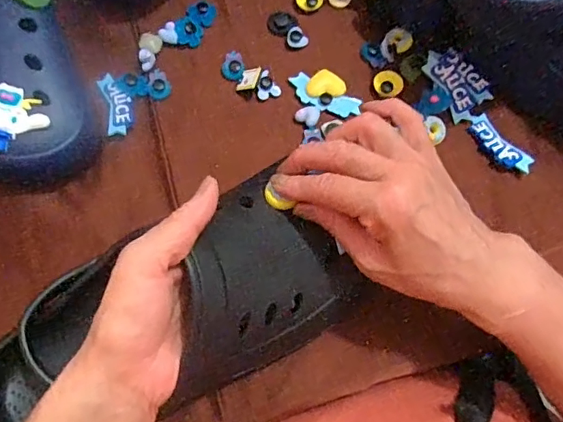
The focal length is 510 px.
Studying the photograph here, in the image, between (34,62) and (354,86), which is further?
(354,86)

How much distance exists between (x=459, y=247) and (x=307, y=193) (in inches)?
3.48

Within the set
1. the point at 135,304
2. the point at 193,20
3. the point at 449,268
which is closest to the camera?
the point at 135,304

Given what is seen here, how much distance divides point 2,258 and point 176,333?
0.175 m

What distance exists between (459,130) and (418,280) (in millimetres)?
194

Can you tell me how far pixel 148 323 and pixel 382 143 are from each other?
161 mm

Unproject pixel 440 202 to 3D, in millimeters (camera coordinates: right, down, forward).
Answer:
(84, -4, 274)

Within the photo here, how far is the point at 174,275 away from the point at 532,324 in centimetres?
19.5

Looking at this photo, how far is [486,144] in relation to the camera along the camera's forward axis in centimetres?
41.7

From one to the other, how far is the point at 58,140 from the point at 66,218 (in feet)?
0.199

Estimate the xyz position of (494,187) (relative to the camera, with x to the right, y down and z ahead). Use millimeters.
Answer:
(173, -19, 419)

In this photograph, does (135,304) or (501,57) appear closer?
(135,304)

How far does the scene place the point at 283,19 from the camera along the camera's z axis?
45.7cm

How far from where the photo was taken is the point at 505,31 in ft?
1.362

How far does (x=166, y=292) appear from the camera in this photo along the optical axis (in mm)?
260

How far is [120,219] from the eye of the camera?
15.37 inches

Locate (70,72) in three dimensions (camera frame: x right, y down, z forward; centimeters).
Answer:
(-15.6, -10.2, 37.6)

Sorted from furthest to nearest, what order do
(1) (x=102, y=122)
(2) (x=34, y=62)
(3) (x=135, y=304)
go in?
(1) (x=102, y=122) > (2) (x=34, y=62) > (3) (x=135, y=304)

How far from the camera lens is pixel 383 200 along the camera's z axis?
0.268 metres

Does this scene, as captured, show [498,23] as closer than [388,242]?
No

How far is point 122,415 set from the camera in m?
0.259

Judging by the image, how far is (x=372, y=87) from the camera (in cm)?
43.3

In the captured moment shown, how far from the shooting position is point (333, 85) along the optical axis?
430 millimetres
